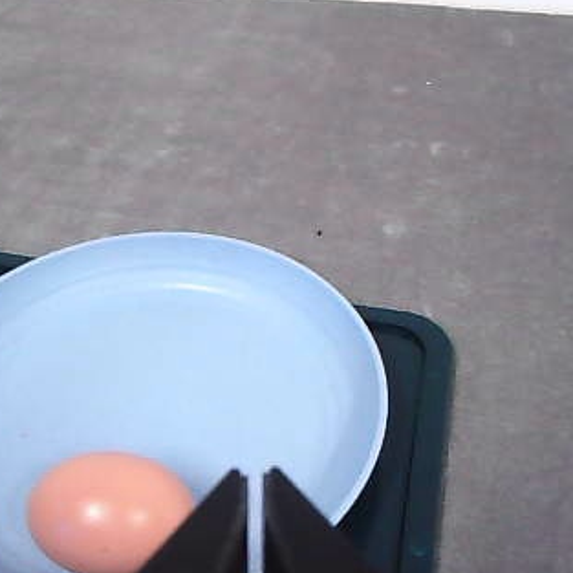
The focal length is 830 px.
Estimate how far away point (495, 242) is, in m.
0.45
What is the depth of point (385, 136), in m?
0.52
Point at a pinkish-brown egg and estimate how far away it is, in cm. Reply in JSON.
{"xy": [103, 508], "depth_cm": 28.1}
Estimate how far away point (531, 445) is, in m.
0.35
